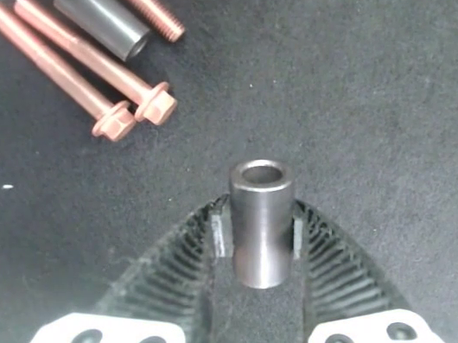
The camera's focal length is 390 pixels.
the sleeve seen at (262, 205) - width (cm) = 1.8
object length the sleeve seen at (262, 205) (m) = 0.041
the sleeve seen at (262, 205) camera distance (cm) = 11.2
